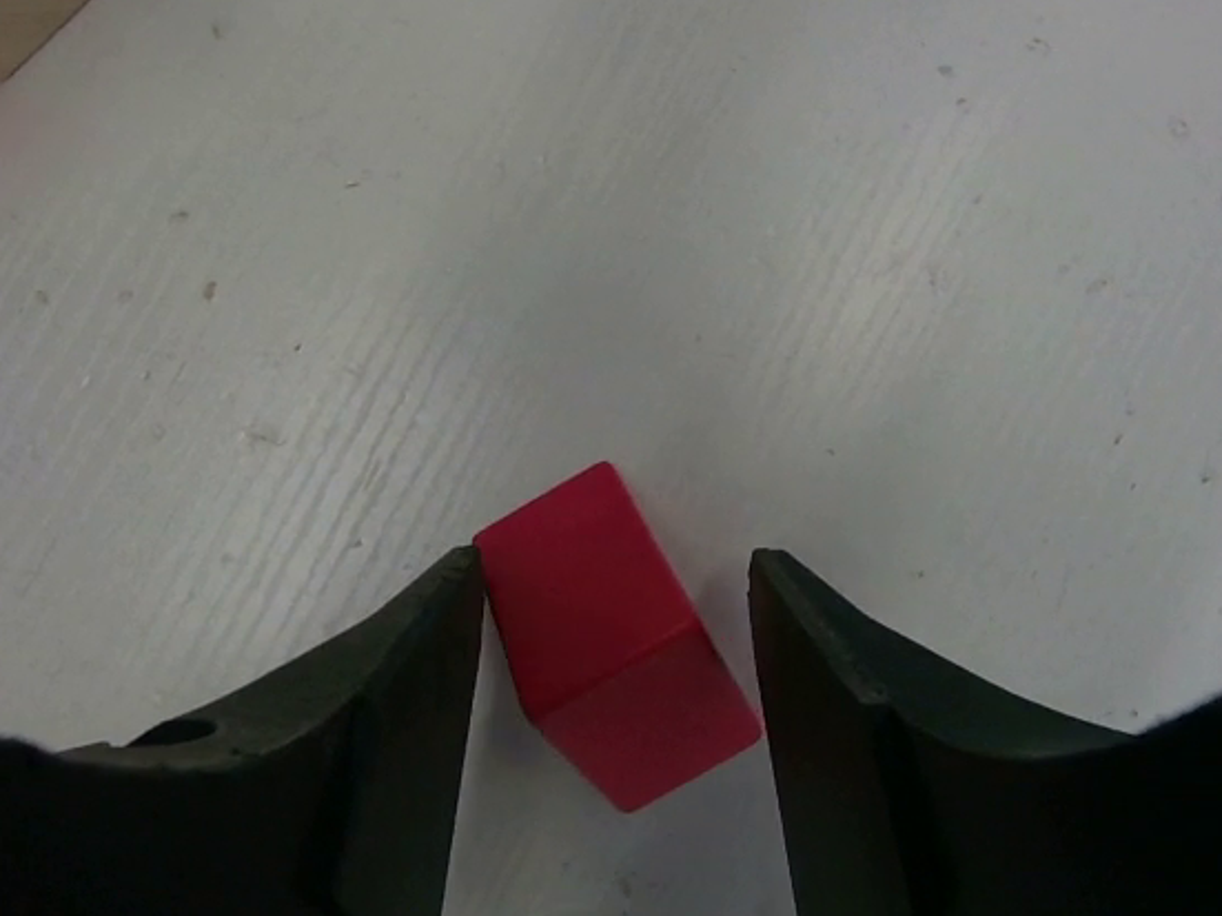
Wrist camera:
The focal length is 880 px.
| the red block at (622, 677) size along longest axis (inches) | 2.2 |
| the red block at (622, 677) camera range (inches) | 5.2 |
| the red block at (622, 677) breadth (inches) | 1.2 |
